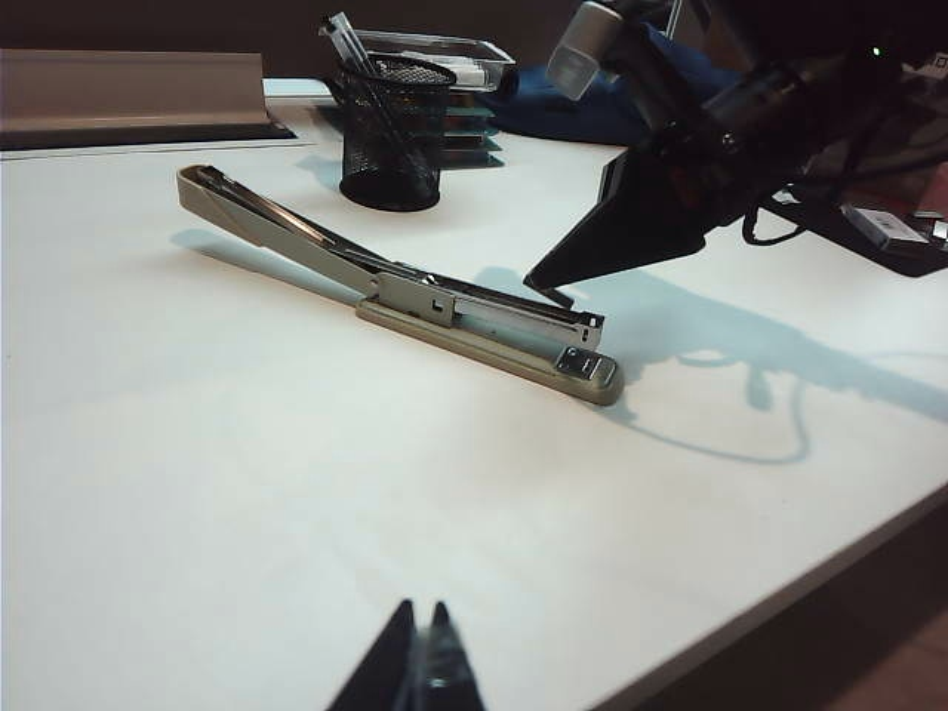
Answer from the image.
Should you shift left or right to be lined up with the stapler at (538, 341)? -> right
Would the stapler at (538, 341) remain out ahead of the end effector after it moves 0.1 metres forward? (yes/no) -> yes
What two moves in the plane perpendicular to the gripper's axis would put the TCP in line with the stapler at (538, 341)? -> right by 0.037 metres / down by 0.102 metres
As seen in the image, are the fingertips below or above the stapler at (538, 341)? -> below
